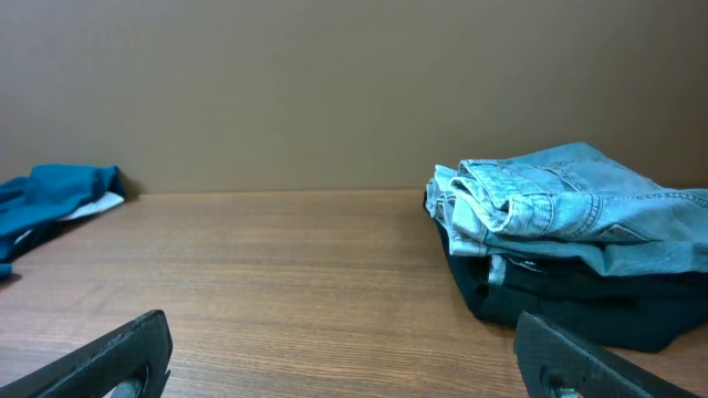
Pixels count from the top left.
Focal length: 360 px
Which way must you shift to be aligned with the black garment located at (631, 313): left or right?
Right
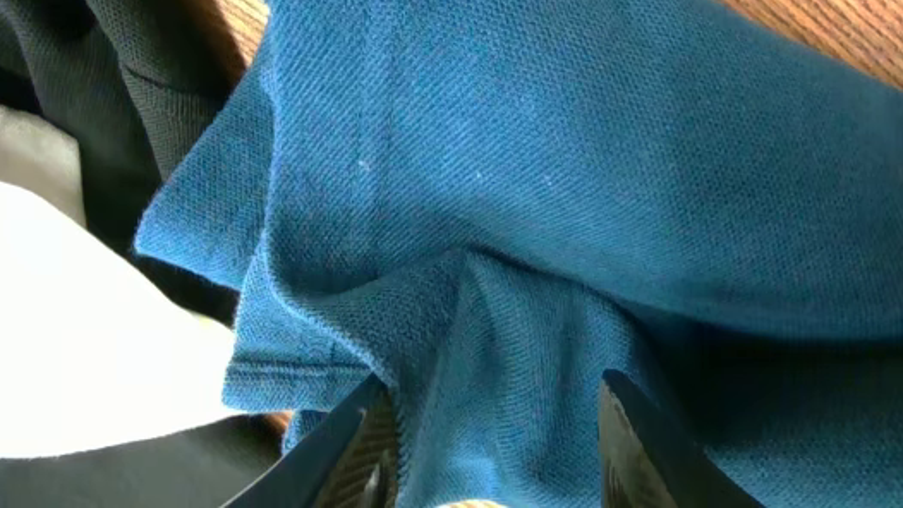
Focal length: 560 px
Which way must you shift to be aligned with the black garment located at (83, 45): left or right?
Left
